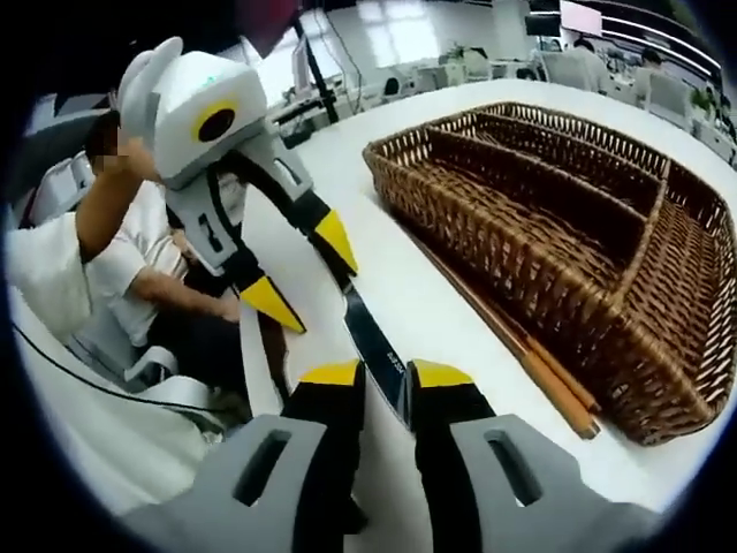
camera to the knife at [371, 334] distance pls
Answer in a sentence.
Along the camera's viewing axis, the knife at [371, 334] is 15.1 cm out.
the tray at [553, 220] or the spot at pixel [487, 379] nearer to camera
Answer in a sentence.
Of the tray at [553, 220] and the spot at pixel [487, 379], nearest the camera position is the spot at pixel [487, 379].
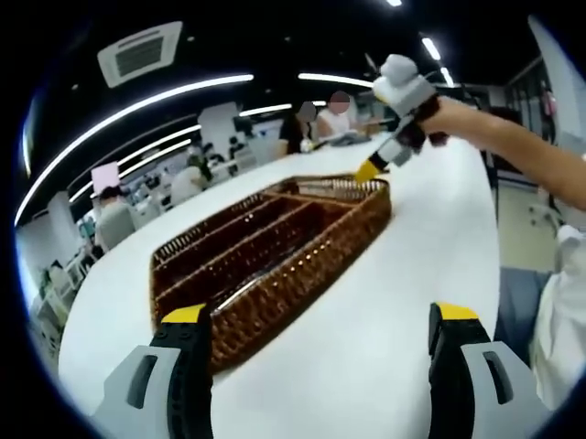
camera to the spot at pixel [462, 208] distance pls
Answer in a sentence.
Along the camera's viewing axis, the spot at pixel [462, 208] is 25.3 cm out.
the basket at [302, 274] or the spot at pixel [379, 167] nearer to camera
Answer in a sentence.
Of the basket at [302, 274] and the spot at pixel [379, 167], nearest the camera position is the basket at [302, 274].
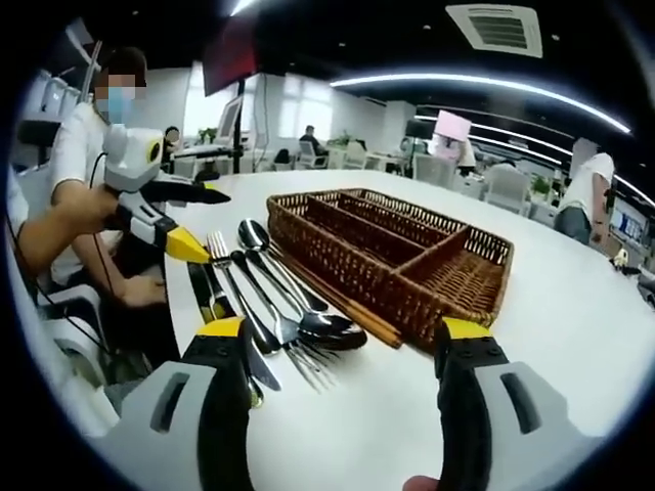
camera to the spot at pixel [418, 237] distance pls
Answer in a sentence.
Along the camera's viewing axis, the spot at pixel [418, 237] is 33.6 cm out.
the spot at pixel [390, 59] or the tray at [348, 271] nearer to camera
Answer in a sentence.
Of the spot at pixel [390, 59] and the tray at [348, 271], nearest the camera position is the tray at [348, 271].
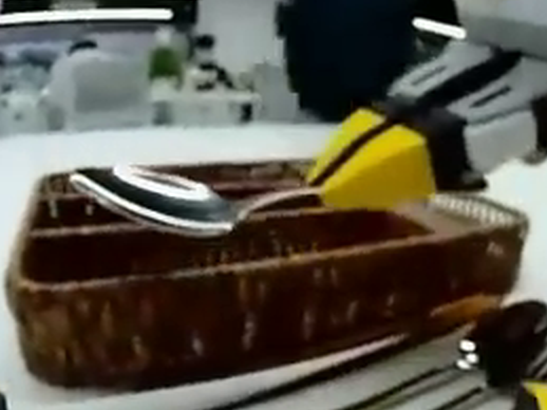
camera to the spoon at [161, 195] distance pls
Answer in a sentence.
Along the camera's viewing axis, the spoon at [161, 195] is 16.9 cm out.
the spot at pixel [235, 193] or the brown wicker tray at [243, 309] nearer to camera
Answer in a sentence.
Of the spot at pixel [235, 193] and the brown wicker tray at [243, 309], nearest the camera position is the brown wicker tray at [243, 309].
